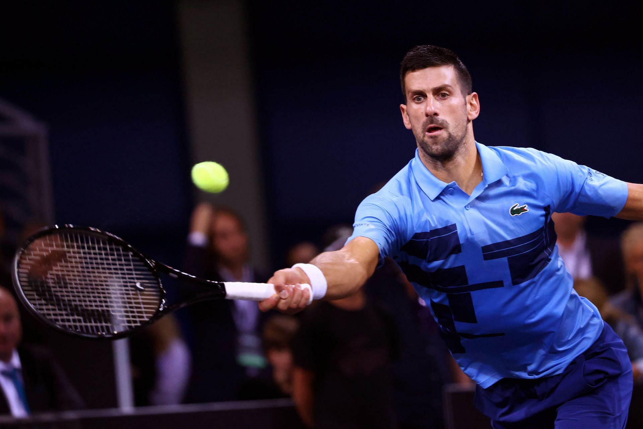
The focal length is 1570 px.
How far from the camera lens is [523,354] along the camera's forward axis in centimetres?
527

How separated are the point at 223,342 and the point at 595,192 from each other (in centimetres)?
502

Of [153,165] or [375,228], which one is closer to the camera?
[375,228]

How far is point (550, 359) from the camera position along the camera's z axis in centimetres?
527

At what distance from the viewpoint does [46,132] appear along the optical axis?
17203 millimetres

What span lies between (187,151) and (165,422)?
7652 mm

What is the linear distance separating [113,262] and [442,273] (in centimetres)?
130

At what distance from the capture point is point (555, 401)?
5227 millimetres

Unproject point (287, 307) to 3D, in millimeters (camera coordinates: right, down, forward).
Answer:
(-93, 253, 4285)

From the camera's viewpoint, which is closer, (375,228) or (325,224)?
(375,228)

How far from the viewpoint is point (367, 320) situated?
8727mm

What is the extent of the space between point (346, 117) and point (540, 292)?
1211 cm

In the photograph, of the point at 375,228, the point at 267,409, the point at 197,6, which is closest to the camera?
the point at 375,228

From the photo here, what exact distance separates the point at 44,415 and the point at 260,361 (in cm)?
187

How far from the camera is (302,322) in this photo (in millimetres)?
8570

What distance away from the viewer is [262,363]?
10.2m

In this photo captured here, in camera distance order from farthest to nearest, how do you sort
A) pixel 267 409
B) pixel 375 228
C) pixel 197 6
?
pixel 197 6 → pixel 267 409 → pixel 375 228

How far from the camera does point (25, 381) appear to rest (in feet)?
28.5

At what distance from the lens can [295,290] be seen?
427cm

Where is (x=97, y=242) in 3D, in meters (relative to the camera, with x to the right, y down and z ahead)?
(-0.82, 0.10, 5.72)

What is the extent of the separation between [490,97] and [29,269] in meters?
11.1

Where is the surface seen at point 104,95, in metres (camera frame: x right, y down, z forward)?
(-2.39, -1.32, 17.31)

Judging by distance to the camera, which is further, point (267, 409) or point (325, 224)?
point (325, 224)
